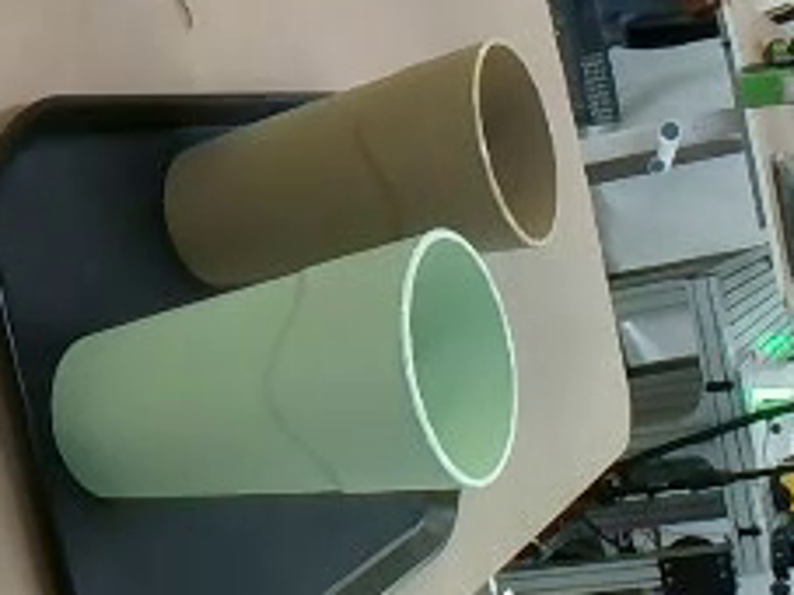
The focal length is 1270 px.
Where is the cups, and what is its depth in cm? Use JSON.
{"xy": [292, 362], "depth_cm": 40.5}
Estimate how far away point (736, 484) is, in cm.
218.6
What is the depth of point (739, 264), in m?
2.20
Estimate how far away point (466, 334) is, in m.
0.45
